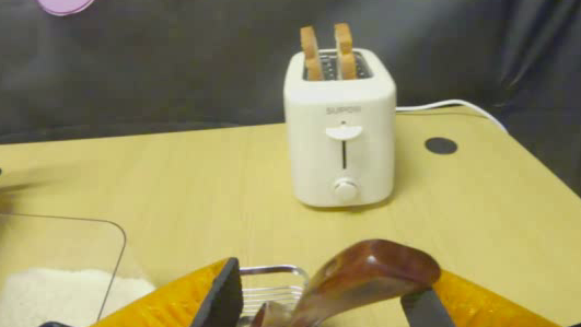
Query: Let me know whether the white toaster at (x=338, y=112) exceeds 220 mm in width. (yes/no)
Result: no
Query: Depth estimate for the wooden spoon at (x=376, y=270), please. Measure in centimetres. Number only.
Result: 10.4
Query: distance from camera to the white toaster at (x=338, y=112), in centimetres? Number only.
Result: 35.7
